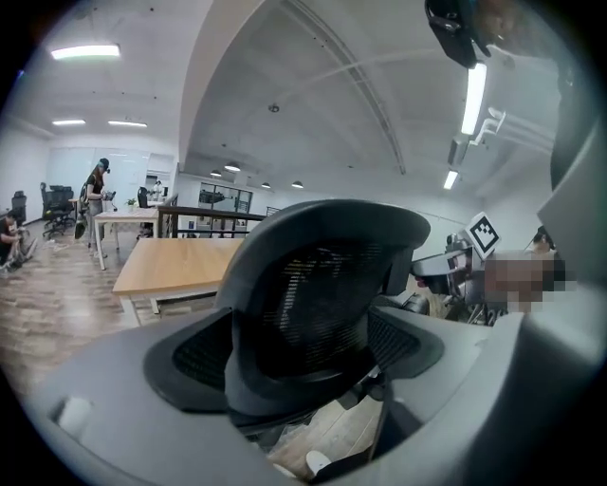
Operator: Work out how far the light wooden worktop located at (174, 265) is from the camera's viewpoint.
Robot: 26.3 inches
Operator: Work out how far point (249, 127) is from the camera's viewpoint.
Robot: 138.5 inches
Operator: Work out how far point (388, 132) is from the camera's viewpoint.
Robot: 94.5 inches
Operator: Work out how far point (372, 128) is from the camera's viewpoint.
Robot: 106.9 inches
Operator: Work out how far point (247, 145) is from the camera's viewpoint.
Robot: 185.1 inches
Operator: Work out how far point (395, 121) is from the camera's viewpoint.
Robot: 82.0 inches
